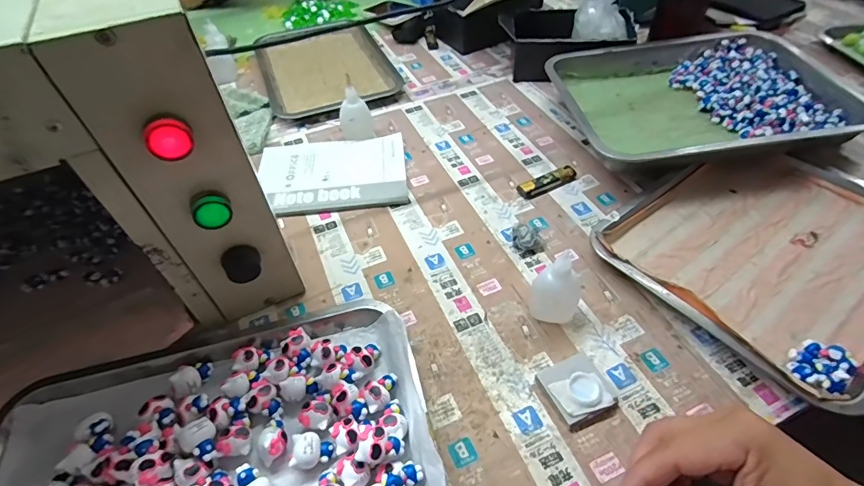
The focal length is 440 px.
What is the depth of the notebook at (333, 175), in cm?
59.0
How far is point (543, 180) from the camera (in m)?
0.556
